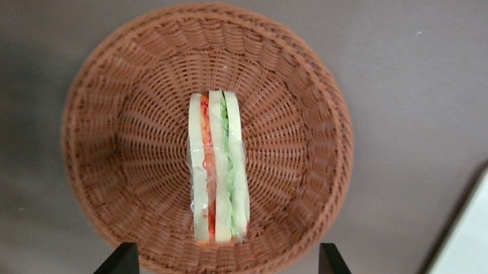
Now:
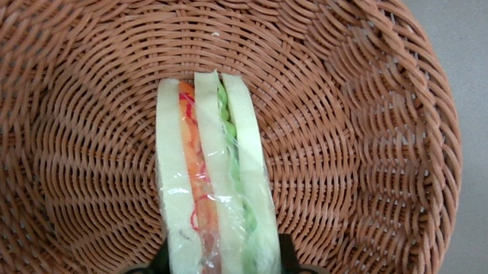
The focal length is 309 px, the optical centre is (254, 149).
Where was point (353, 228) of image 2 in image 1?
[304, 179]
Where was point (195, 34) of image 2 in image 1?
[213, 67]
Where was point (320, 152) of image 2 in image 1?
[283, 134]
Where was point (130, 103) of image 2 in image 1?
[176, 105]
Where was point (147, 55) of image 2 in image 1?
[186, 79]
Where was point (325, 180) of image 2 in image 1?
[287, 150]
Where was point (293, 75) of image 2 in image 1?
[268, 90]
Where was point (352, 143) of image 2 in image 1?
[303, 129]
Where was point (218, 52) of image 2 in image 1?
[226, 77]
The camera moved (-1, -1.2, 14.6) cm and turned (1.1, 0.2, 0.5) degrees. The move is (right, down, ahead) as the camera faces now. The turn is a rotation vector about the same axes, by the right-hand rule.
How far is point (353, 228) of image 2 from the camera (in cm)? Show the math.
In image 1: (304, 179)
Lens distortion: small
With the camera's turn undone = (304, 179) rotated by (-1.1, -0.2, -0.5) degrees = (303, 185)
Parallax in x = 303 - 353 = -50 px
Pixels from centre = 303 - 254 = 49 px
Depth = (focal length * move right - pixels from centre * move ahead) / parallax = (309 * (-1) - 49 * 14.6) / (-50) = (-309 - 715.4) / (-50) = -1024.4 / (-50) = 20.5 cm
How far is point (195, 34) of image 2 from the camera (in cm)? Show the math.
In image 1: (213, 67)
Lens distortion: small
With the camera's turn undone = (213, 67) rotated by (-1.1, -0.2, -0.5) degrees = (211, 74)
Parallax in y = 74 - 34 = 40 px
Pixels from centre = 74 - 149 = -75 px
Depth = (focal length * move down - pixels from centre * move ahead) / parallax = (309 * (-1.2) - (-75) * 14.6) / 40 = (-370.8 - (-1095)) / 40 = 724.2 / 40 = 18.1 cm
